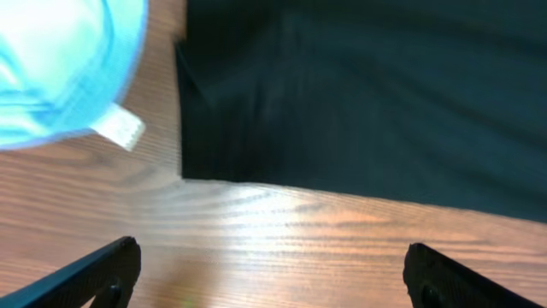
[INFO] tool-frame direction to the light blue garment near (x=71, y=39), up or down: up
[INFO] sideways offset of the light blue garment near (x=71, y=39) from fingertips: 12.4cm left
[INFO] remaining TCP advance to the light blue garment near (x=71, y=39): 11.1cm
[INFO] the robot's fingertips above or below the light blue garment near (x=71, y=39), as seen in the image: below
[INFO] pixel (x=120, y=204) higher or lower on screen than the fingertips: higher
